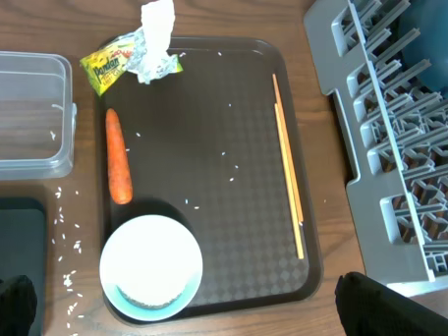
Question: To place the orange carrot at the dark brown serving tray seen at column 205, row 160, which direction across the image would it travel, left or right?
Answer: Right.

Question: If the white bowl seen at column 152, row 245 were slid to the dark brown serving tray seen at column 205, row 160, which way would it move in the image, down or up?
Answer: Up.

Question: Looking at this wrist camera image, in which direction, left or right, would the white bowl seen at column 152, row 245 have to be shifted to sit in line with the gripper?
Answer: Right.

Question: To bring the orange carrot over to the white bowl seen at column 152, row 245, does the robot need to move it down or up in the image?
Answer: Down.

